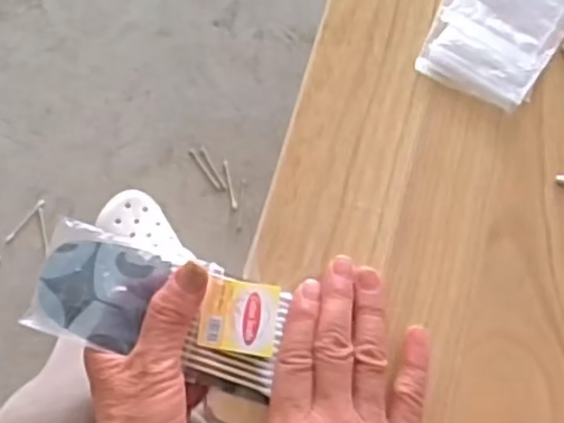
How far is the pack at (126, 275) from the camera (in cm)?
38.6
